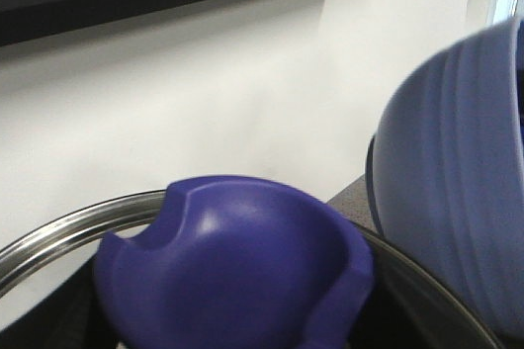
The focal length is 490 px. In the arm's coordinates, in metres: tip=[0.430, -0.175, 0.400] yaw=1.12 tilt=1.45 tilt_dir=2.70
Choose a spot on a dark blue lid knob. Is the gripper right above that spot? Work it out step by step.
Dark blue lid knob: at (234, 278)
Where the gripper would land: (238, 283)
Gap right in the image ≈ -0.001 m
Gap up in the image ≈ -0.007 m
Image right, in the arm's axes = (cos(yaw), sin(yaw)) = (cos(1.12), sin(1.12)) = (0.436, 0.900)
Image up, in the arm's axes = (-sin(yaw), cos(yaw)) = (-0.900, 0.436)
Move = gap right · image right + gap up · image up = -0.001 · (0.436, 0.900) + (-0.007) · (-0.900, 0.436) = (0.006, -0.004) m
Target = tip + move = (0.430, -0.175) + (0.006, -0.004) = (0.436, -0.179) m
Distance to move = √(0.006² + (-0.004)²) = 0.007 m
Lined up (within 0.02 m)? 0.007 < 0.02, so yes
